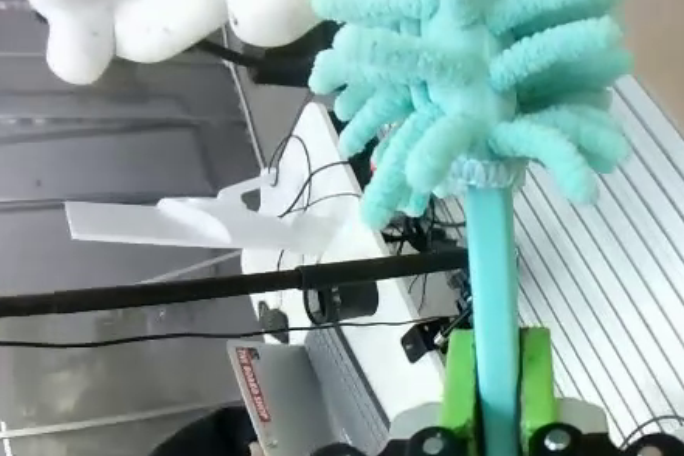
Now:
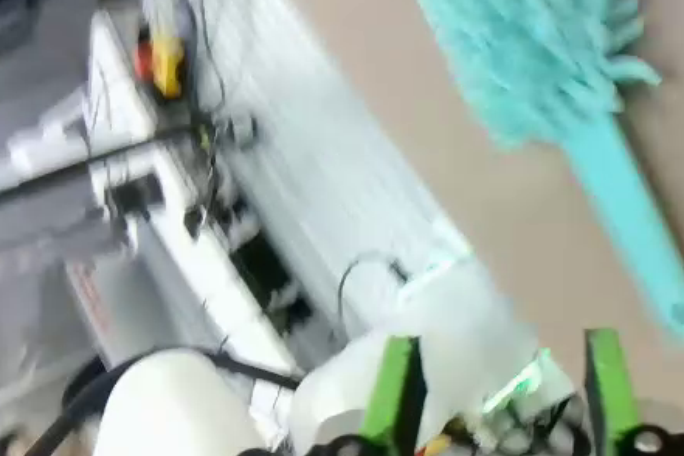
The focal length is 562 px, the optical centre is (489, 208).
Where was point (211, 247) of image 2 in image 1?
[434, 367]
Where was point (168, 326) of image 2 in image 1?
[327, 433]
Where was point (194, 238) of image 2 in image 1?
[413, 357]
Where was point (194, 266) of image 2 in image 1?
[398, 384]
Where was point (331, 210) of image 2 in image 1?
[600, 360]
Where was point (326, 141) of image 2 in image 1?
[618, 292]
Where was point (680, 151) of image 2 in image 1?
out of view
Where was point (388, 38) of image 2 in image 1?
out of view
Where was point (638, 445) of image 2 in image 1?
on the gripper
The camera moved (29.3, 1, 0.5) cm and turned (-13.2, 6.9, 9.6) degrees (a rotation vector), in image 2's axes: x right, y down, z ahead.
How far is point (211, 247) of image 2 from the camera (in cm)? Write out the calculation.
Same point in image 1: (434, 367)
Lens distortion: too large to triangulate
Estimated depth ≈ 82.3 cm
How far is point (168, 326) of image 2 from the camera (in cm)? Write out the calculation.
Same point in image 1: (327, 433)
Lens distortion: too large to triangulate
Estimated depth ≈ 101.7 cm
